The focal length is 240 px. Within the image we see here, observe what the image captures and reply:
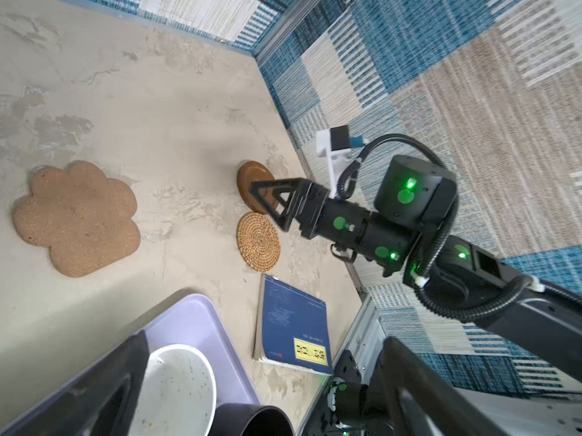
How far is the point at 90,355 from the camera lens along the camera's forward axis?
0.234 meters

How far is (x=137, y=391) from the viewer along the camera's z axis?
0.083 metres

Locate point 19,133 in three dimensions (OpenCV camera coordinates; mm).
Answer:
(-301, -87, 234)

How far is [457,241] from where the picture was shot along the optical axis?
322 millimetres

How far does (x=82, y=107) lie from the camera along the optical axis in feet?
0.954

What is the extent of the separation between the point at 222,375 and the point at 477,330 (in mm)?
603

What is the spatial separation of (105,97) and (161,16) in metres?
0.260

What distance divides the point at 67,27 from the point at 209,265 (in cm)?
37.9

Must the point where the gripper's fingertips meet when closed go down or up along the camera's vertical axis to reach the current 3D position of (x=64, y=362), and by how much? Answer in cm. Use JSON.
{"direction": "down", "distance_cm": 8.5}

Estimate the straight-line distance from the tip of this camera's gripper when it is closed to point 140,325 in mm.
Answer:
259

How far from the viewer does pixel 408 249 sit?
1.010 feet

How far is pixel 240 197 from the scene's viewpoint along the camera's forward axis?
463 mm

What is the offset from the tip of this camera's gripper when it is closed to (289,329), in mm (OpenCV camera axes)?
(5, 136, 346)

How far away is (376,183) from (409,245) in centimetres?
37.2

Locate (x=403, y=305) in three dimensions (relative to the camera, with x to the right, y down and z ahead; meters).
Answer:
(0.298, 0.221, 0.708)

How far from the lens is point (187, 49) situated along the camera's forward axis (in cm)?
47.5

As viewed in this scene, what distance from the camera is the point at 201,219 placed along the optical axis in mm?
382

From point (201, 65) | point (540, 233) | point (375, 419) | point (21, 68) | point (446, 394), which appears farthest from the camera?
point (540, 233)

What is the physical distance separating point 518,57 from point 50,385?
0.783 meters

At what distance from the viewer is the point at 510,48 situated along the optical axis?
1.536ft

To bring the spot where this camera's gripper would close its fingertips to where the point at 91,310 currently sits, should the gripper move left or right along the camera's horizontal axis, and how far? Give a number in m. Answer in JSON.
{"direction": "left", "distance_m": 0.205}

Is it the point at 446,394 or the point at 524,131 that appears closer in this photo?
the point at 446,394

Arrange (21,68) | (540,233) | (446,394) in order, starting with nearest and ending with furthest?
(446,394) → (21,68) → (540,233)

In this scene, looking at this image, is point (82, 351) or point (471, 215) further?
point (471, 215)

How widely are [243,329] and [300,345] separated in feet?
0.395

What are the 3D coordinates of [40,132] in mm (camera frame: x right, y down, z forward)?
(-292, -94, 249)
